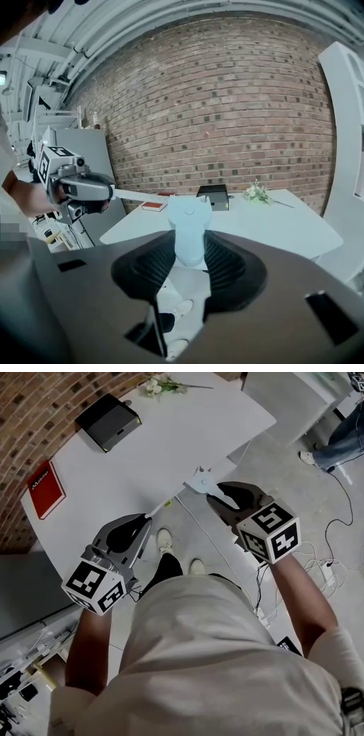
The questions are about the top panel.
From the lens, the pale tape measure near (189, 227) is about 11.3cm away.
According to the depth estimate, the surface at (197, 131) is 73.3cm from the camera.
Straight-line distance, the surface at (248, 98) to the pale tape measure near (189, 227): 87.8cm.
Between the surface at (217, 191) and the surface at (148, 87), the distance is 102.9cm.
